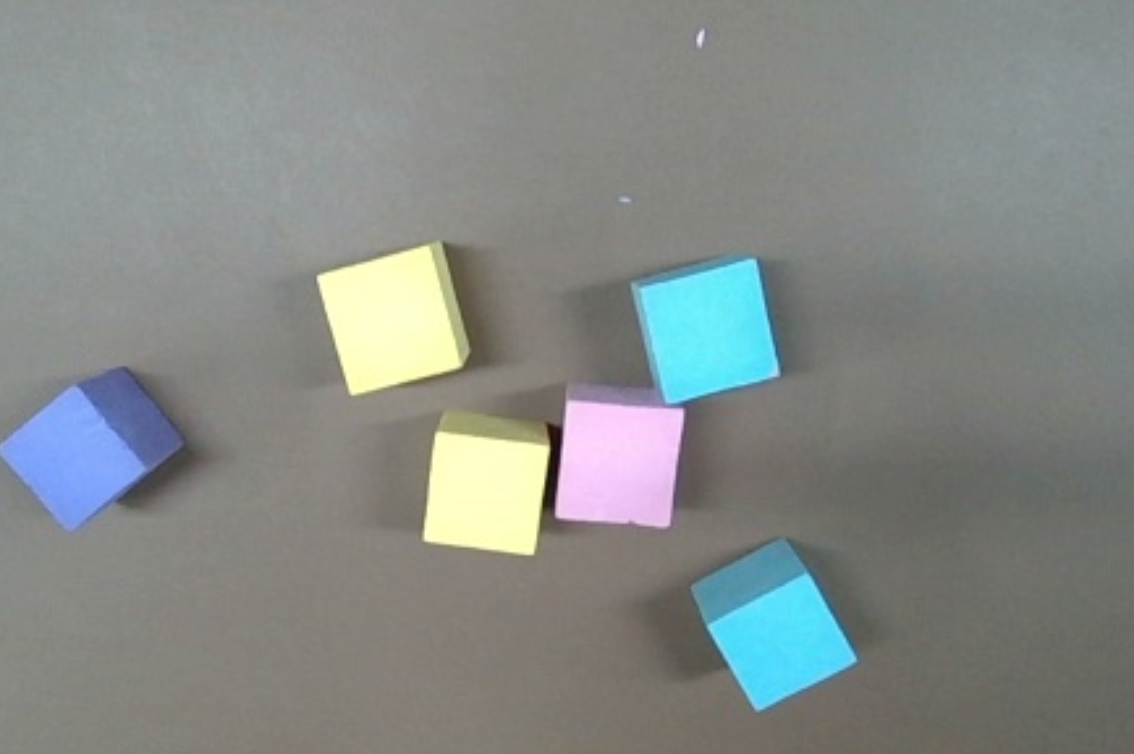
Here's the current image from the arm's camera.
(1) Which direction, left or right, would the pink block @ column 616, row 475 need to go to end up on the other side of the yellow block @ column 396, row 323 as seen by the camera?
Solution: Left.
(2) If a crop box centered on the pink block @ column 616, row 475 were slid until it was centered on the yellow block @ column 396, row 323, would it slide right or left?
Solution: Left.
